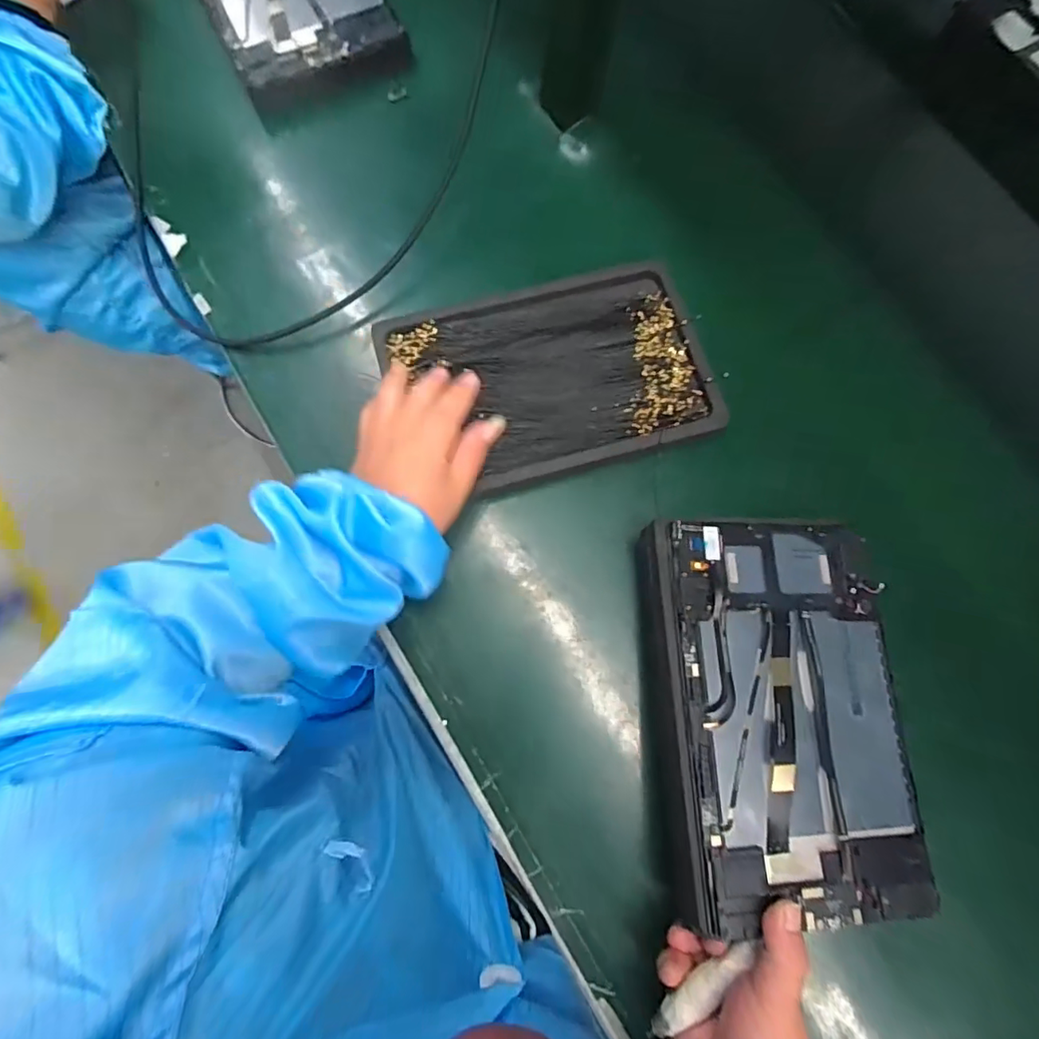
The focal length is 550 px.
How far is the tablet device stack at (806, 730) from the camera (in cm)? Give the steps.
Edge pixels: (758, 520), (809, 931)
Physical size ≈ 26.4 cm
Size in pixels = √((809 − 758)² + (931 − 520)²) = 414 px
Distance = focal length × physical size / size in pixels = 550 × 26.4 / 414 = 35.1 cm
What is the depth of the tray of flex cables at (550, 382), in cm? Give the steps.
Edge pixels: (381, 368), (671, 285)
Physical size ≈ 23.6 cm
Size in pixels = √((671 − 381)² + (368 − 285)²) = 302 px
Distance = focal length × physical size / size in pixels = 550 × 23.6 / 302 = 43.0 cm
